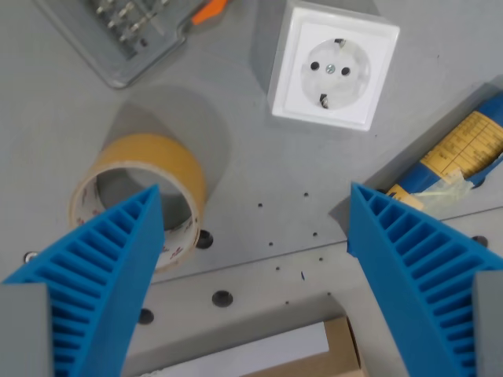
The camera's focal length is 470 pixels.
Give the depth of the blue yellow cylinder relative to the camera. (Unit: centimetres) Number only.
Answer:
31.7
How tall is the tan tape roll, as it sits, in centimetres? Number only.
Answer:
5.4
